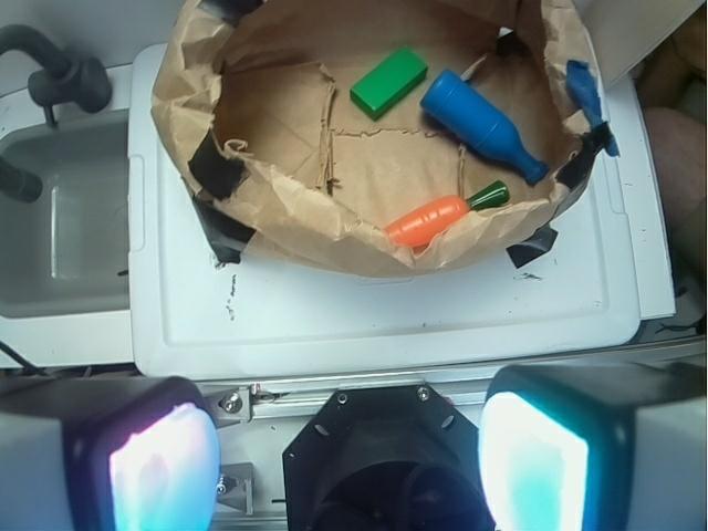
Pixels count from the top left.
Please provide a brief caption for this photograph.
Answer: Several toy-like objects rest inside an open paper-lined container on a white surface.
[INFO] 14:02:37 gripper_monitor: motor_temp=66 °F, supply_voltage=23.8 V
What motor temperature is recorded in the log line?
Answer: The recorded motor temperature is 66 °F.
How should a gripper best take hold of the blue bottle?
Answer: Grasp it around its body.
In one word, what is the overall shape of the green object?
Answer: Rectangular
Give me the depth of the point at (361, 215).
Answer: 29.1 cm
depth of the grey sink @ (66, 222)
Answer: 31.7 cm
How far away from the viewer does the point at (329, 283) sit?
Answer: 29.0 cm
